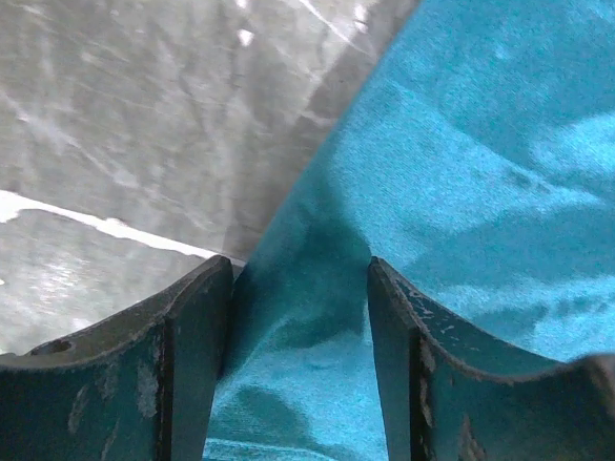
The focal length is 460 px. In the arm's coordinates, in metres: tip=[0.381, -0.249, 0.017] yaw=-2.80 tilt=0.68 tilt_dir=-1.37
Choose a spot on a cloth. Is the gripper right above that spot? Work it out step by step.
Cloth: pixel (535, 166)
Where the gripper would land: (297, 264)
Offset right in the image ≈ 0.080 m
Offset up in the image ≈ 0.032 m
Image right, in the arm's axes = (cos(yaw), sin(yaw)) = (cos(-2.80), sin(-2.80)) = (-0.942, -0.335)
Image up, in the arm's axes = (-sin(yaw), cos(yaw)) = (0.335, -0.942)
Move = offset right · image right + offset up · image up = 0.080 · (-0.942, -0.335) + 0.032 · (0.335, -0.942) = (-0.065, -0.057) m
New position = tip + move = (0.381, -0.249) + (-0.065, -0.057) = (0.316, -0.306) m
Distance to move = √((-0.065)² + (-0.057)²) = 0.086 m
Lined up (within 0.02 m)? 0.086 ≥ 0.02, so no
